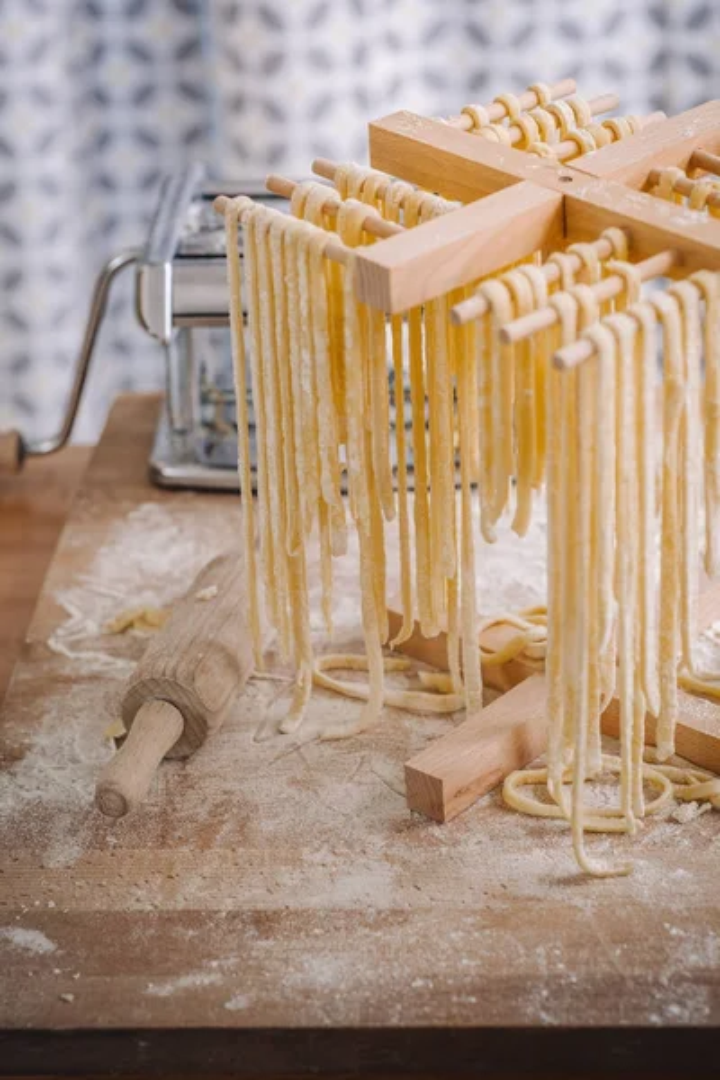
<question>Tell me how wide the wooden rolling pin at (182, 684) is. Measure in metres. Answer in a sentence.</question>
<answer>The estimated width of the wooden rolling pin at (182, 684) is 0.06 m.</answer>
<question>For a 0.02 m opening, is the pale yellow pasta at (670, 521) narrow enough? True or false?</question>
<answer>True.</answer>
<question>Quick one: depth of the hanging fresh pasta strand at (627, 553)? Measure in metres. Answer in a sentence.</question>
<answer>In camera coordinates, the hanging fresh pasta strand at (627, 553) has a depth of 1.36 m.</answer>
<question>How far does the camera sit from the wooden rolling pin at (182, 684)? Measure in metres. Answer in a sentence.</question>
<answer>The range from the camera to the wooden rolling pin at (182, 684) is 1.54 m.</answer>
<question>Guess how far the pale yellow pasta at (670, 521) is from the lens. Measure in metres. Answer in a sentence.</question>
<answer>Seen from the camera, the pale yellow pasta at (670, 521) lies at a depth of 1.40 m.</answer>
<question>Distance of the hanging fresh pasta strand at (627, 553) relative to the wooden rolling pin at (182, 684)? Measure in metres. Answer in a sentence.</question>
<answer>The straight-line distance between the wooden rolling pin at (182, 684) and the hanging fresh pasta strand at (627, 553) is 0.33 m.</answer>
